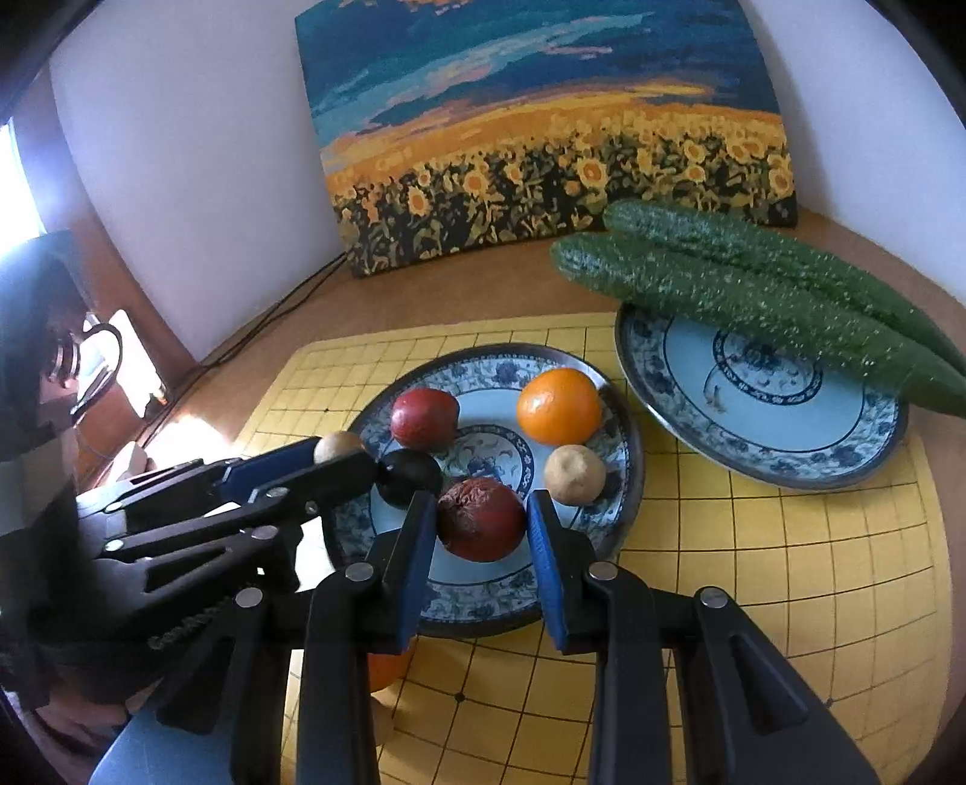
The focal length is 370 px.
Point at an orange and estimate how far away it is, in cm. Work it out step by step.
Location: (558, 410)
Edge pixels: (517, 411), (600, 402)
Size in pixels = sqrt((600 - 517)^2 + (411 - 402)^2) = 83 px
Physical size: about 3.5 cm
Depth = focal length * physical size / size in pixels = 370 * 3.5 / 83 = 15.6 cm
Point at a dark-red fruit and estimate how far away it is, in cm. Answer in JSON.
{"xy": [481, 519], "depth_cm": 11.3}
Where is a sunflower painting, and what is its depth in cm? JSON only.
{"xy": [471, 124], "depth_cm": 28.3}
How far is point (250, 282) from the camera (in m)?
0.429
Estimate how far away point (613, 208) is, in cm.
21.4
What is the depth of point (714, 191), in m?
0.258
